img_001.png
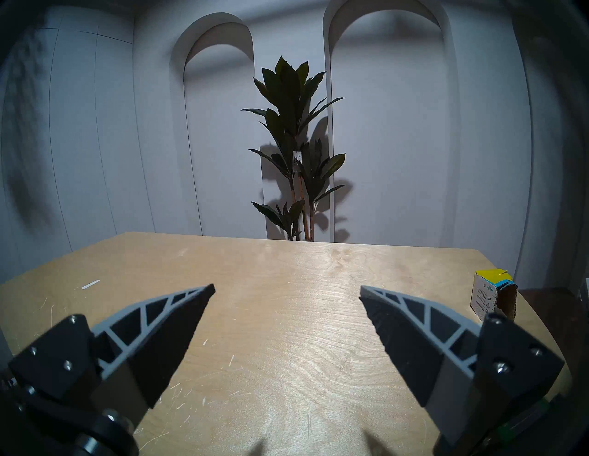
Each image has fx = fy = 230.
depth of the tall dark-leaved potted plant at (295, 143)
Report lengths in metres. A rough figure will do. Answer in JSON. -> {"value_m": 1.3}
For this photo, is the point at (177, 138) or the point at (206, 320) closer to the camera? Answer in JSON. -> {"value": "point at (206, 320)"}
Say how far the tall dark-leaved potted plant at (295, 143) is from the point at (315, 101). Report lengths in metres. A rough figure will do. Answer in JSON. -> {"value_m": 0.3}
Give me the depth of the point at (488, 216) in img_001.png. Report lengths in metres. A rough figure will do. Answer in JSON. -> {"value_m": 1.2}
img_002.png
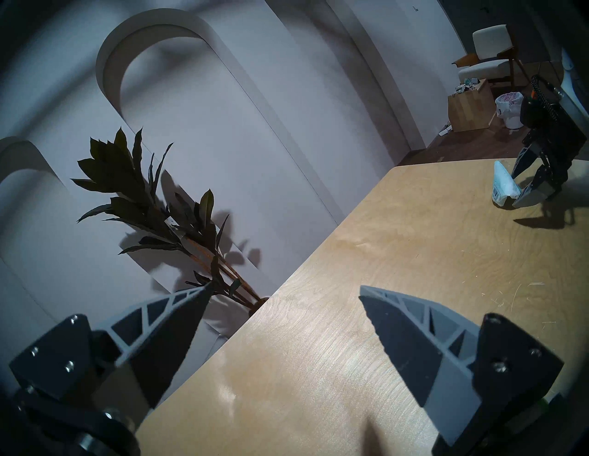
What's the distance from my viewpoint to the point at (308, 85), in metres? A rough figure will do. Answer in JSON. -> {"value_m": 1.6}
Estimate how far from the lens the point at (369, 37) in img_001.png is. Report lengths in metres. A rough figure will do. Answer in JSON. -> {"value_m": 1.3}
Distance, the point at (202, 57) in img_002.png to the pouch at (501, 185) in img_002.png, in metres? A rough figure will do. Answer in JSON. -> {"value_m": 1.8}
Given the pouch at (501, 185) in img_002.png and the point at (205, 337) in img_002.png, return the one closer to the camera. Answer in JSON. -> {"value": "pouch at (501, 185) in img_002.png"}
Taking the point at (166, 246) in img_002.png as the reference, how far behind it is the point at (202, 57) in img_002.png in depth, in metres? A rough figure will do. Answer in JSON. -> {"value_m": 0.2}
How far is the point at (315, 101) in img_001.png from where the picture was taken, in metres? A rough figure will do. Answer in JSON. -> {"value_m": 1.4}
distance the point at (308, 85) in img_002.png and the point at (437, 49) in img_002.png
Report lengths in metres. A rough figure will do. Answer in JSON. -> {"value_m": 2.6}
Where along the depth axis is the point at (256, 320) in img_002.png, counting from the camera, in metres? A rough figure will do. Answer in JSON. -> {"value_m": 0.5}
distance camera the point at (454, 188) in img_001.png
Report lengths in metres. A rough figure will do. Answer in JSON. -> {"value_m": 1.3}
